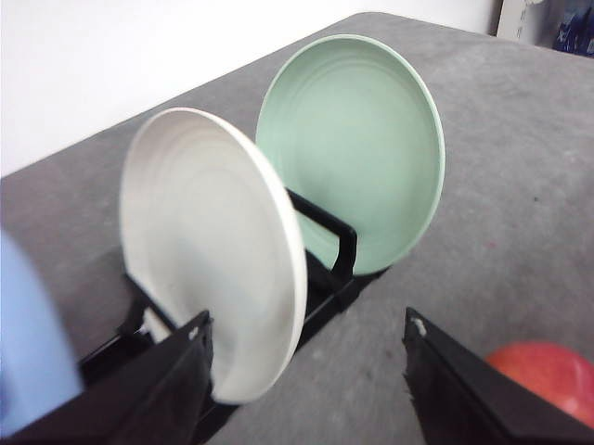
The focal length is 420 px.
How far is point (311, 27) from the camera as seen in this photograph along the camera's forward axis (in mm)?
847

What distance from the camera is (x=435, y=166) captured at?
31.8cm

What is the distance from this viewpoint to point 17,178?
562mm

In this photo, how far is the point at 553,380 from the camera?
0.816 ft

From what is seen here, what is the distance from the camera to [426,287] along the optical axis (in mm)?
394

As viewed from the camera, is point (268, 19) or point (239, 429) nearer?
point (239, 429)

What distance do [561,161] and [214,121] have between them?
442 millimetres

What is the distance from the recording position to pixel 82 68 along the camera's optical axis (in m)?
0.57

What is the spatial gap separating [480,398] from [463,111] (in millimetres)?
602

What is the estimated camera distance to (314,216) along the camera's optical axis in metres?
0.37

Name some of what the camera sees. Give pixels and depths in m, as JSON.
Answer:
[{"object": "pomegranate", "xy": [548, 375], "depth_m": 0.251}, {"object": "white plate", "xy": [209, 251], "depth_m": 0.323}]

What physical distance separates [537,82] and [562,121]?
0.12 metres

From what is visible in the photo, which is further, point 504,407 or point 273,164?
point 273,164

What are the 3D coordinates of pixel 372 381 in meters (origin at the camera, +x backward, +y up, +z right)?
(-0.332, -0.125, 0.050)

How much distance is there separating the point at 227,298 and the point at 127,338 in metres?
0.10

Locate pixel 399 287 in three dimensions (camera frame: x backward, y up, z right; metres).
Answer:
(-0.396, -0.062, 0.085)

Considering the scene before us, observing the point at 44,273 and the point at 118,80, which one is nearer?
the point at 44,273

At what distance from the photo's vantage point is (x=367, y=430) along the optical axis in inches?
12.01
